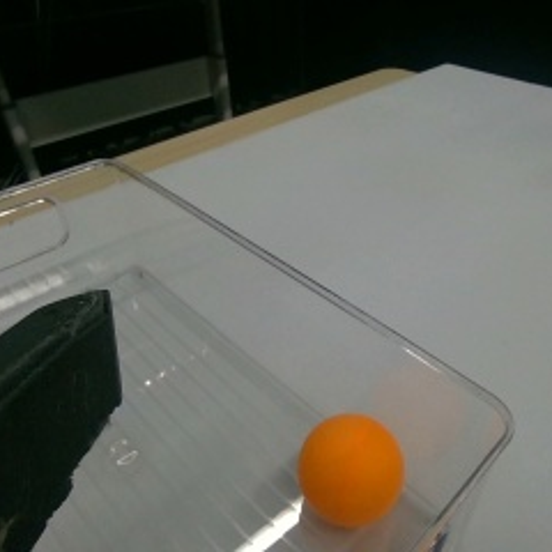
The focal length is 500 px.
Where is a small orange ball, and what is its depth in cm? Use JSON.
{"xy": [348, 465], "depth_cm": 17.6}
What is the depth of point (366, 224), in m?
0.379
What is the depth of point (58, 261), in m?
0.334
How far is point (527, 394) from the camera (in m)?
0.252
